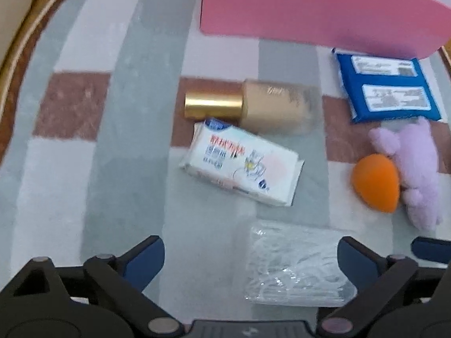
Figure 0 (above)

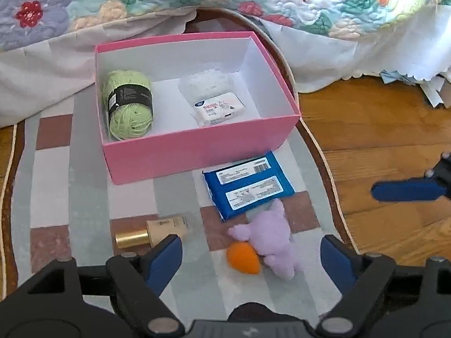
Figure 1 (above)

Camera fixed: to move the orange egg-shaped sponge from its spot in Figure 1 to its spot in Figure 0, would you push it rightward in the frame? yes
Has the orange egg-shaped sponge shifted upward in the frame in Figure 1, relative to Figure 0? no
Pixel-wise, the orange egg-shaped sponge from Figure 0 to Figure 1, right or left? left
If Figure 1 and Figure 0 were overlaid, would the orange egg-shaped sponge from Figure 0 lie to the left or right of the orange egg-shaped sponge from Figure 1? right
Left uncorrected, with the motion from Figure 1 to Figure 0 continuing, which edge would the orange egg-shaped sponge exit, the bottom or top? top
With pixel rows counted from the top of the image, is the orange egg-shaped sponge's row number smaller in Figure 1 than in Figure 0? no
